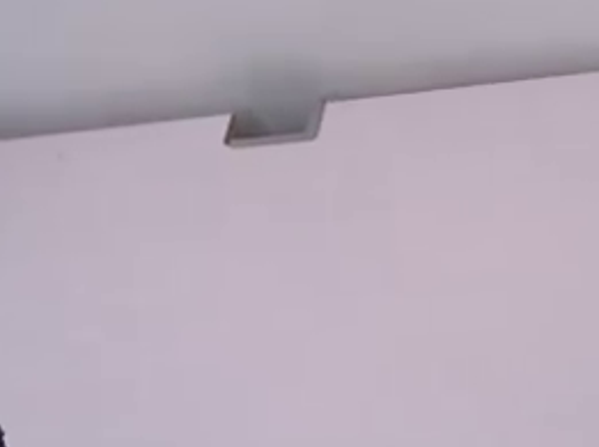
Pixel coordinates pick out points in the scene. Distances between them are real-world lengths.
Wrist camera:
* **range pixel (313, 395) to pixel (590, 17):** 0.269 meters.
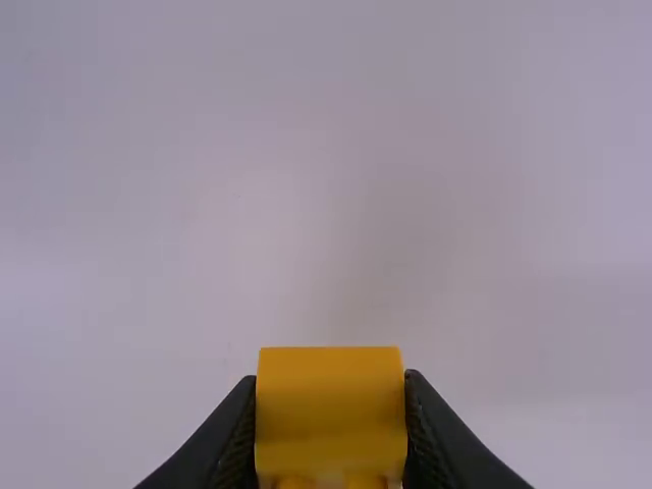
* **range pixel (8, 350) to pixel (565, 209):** 0.258 meters.
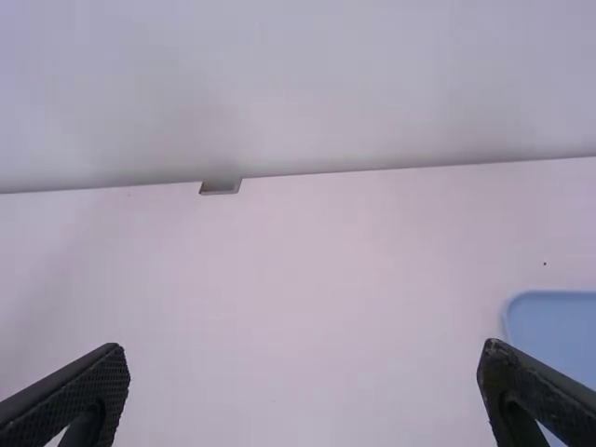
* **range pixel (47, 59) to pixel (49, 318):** 0.334 meters.
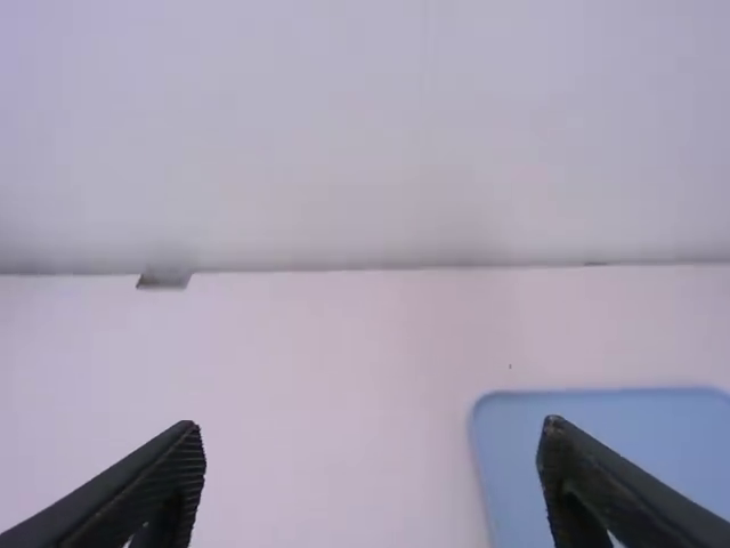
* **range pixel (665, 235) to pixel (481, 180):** 0.277 meters.
